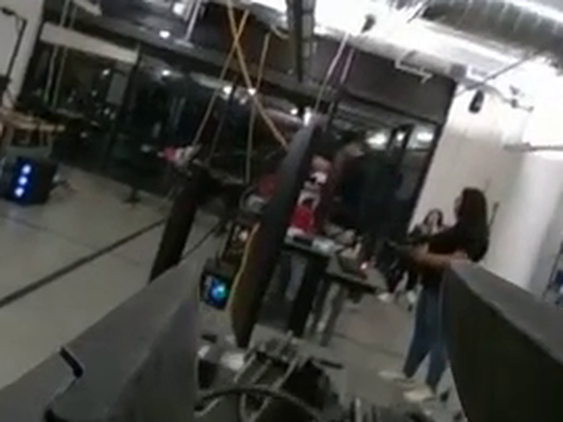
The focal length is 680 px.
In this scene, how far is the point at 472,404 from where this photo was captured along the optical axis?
9.6 centimetres

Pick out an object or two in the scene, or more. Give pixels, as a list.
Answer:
- person [429, 298]

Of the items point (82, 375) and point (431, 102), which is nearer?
point (82, 375)

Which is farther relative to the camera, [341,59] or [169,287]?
[341,59]

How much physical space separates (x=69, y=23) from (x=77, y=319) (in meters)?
3.023

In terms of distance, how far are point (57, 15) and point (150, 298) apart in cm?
639.2

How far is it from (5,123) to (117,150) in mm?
997

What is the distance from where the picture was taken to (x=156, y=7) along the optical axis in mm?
5882

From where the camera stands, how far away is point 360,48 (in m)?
5.852

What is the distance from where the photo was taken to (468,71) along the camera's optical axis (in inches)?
225.40

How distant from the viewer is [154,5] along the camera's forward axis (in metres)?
5.881

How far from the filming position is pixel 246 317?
1296mm

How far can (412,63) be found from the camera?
581.8cm

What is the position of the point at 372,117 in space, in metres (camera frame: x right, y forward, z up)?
(0.789, 5.866, 0.820)

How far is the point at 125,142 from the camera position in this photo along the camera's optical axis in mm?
6020

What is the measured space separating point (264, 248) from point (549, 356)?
123.4 cm

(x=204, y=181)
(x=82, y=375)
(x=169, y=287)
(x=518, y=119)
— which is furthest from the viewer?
(x=518, y=119)

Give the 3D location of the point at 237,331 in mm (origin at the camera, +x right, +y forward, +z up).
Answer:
(-86, 1314, -231)
